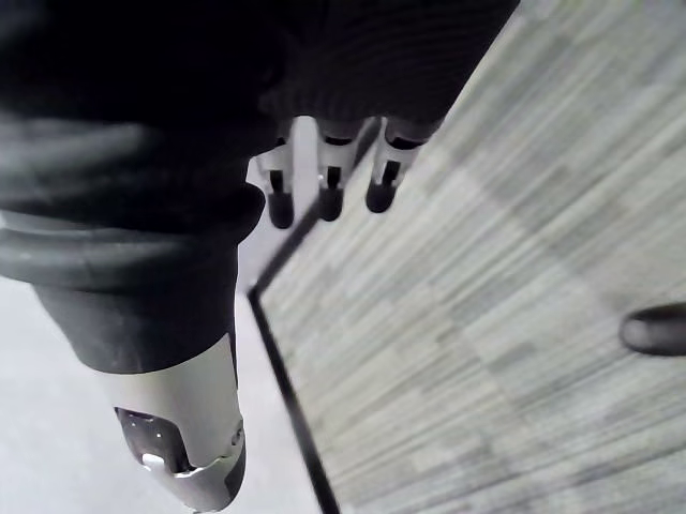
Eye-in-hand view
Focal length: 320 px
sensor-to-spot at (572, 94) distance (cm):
51.0
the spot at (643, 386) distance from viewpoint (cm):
40.6
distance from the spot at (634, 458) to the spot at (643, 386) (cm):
9.4
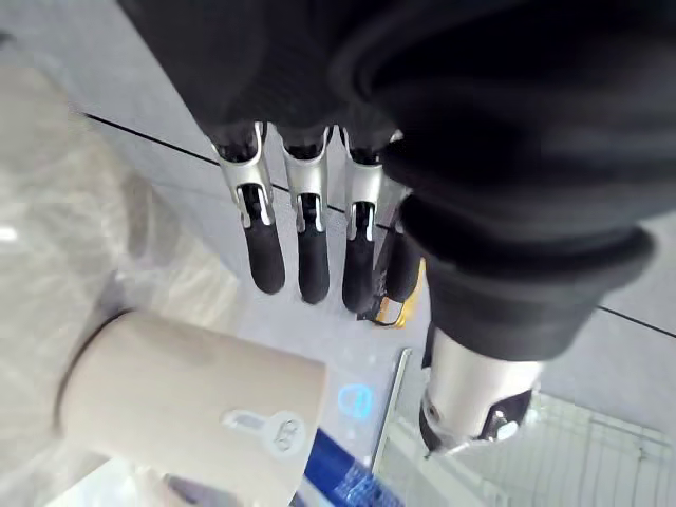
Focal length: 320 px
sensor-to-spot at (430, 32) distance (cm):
4.7
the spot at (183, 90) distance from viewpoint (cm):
7.2
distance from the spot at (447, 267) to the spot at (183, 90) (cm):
7.3
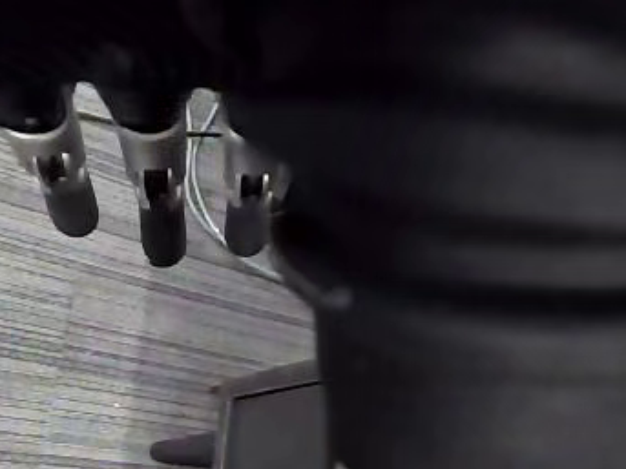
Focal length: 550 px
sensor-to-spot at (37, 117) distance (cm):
11.7
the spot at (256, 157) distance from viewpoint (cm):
13.6
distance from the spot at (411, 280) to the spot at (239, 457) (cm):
35.5
